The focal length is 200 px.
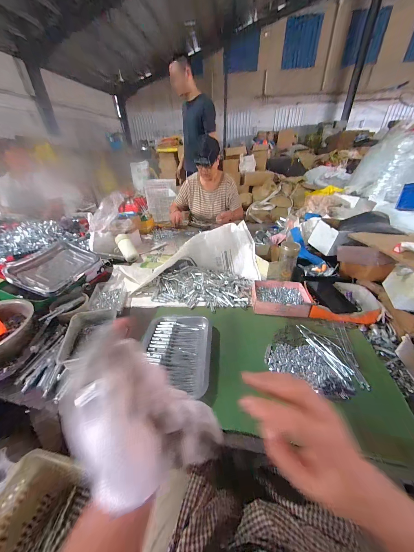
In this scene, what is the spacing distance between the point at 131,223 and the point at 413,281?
43.22 inches

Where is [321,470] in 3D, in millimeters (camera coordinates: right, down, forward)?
(100, 169, 175)

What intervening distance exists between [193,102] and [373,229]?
1.875 m

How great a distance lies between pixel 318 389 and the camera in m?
0.462

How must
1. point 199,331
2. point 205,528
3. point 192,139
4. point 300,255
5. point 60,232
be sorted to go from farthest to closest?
point 192,139 → point 60,232 → point 300,255 → point 199,331 → point 205,528

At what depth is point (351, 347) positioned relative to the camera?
54.7 centimetres

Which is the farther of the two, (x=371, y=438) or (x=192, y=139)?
(x=192, y=139)

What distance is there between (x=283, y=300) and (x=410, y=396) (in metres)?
0.362

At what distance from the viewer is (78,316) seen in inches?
23.55

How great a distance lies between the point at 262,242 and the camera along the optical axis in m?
1.110

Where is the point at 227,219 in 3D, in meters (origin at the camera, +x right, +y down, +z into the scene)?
(0.144, -0.387, 1.381)

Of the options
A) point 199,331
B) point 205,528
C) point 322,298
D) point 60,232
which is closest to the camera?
point 205,528

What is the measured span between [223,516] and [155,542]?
0.437 feet

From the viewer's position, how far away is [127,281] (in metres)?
0.801

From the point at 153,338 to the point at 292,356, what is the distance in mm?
383

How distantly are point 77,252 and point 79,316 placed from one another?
359 millimetres

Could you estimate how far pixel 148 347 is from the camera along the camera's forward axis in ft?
1.803

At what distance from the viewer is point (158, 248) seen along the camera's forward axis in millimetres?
1145

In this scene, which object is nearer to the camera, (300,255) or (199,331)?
(199,331)

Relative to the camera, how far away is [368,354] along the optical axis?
0.528m

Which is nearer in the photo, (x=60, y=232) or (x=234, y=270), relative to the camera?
(x=234, y=270)

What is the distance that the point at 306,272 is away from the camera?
0.723m

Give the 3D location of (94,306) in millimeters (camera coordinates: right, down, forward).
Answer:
(-392, 105, 698)
